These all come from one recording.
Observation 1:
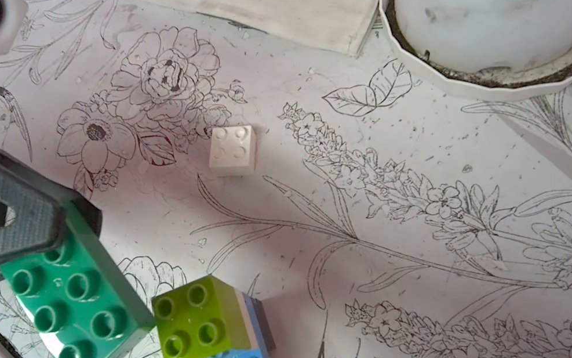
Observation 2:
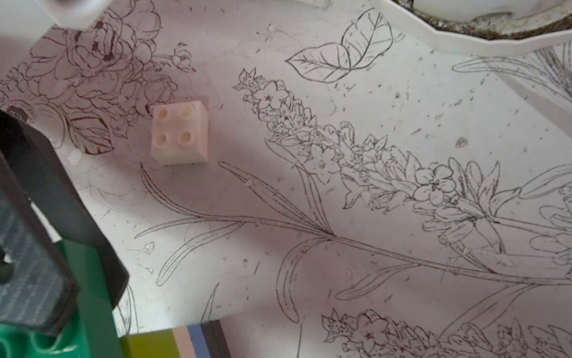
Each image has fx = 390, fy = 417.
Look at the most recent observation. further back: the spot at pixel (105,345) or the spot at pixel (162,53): the spot at pixel (162,53)
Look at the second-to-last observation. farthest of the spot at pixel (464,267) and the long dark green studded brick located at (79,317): the spot at pixel (464,267)
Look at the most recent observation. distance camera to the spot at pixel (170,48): 28 cm
